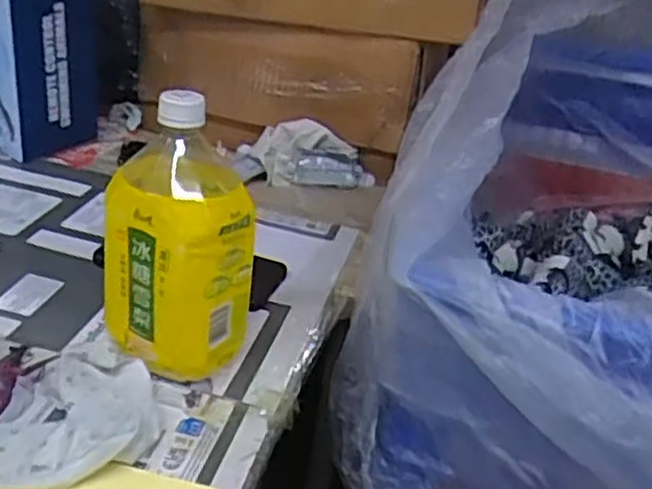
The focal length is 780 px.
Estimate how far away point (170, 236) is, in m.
0.513
